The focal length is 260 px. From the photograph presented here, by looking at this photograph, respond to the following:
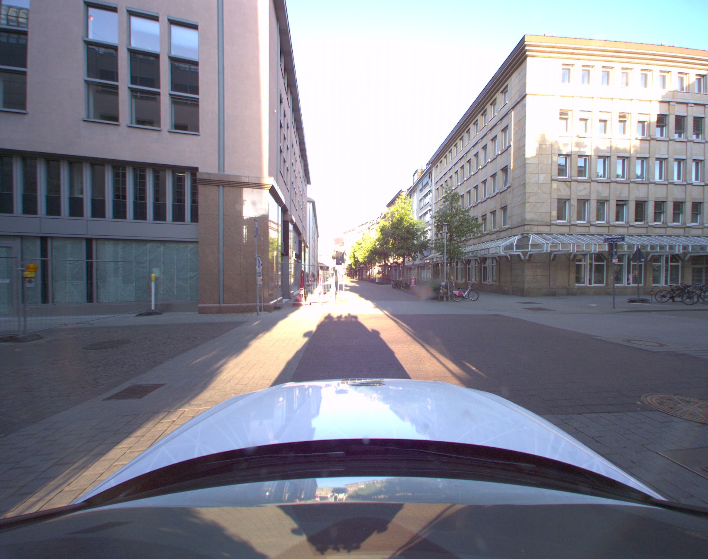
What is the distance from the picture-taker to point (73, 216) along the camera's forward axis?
963cm

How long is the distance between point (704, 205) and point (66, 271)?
37150mm

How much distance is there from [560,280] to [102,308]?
2501 cm

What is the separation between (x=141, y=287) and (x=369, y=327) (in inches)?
359

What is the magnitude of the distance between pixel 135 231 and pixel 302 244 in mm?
17996

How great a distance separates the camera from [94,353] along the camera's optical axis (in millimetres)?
5514

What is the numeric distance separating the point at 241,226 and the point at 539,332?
35.6ft

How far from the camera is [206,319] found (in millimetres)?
9106

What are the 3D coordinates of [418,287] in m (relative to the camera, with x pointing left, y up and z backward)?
(-7.87, -1.18, -35.24)

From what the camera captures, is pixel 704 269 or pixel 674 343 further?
pixel 704 269

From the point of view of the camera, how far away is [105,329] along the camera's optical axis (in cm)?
770

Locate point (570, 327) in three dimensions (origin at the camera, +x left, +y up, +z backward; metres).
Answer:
(-6.50, -1.52, -8.15)

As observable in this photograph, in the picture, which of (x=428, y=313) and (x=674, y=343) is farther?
(x=428, y=313)

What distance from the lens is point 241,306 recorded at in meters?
10.6

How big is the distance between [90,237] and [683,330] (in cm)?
1946

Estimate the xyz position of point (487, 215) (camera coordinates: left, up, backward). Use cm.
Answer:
(-1109, 533, -2286)

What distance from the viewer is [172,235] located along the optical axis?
1037cm

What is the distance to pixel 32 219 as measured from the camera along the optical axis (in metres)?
9.33

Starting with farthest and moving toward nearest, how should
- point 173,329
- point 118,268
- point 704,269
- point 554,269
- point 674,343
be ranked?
point 704,269 > point 554,269 > point 118,268 > point 173,329 > point 674,343

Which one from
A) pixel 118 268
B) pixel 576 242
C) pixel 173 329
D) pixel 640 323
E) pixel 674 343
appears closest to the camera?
pixel 674 343

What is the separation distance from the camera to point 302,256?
2795 centimetres

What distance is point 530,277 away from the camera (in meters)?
18.2

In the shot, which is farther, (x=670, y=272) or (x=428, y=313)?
(x=670, y=272)
